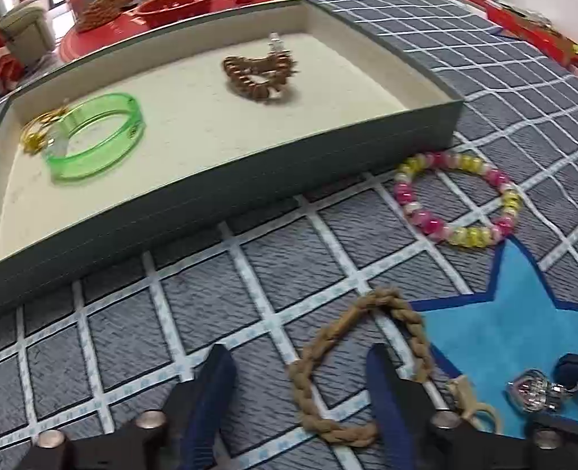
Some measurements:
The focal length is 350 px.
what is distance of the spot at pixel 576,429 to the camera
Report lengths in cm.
Approx. 7.6 centimetres
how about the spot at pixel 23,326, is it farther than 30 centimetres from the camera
Nope
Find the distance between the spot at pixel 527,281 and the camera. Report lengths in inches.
Approx. 5.5 inches
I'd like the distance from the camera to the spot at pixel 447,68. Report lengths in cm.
Approx. 26.3 centimetres
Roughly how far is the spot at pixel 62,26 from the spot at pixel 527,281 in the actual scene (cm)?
Approx. 392.4 centimetres
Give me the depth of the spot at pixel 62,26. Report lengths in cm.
Approx. 247.8 centimetres
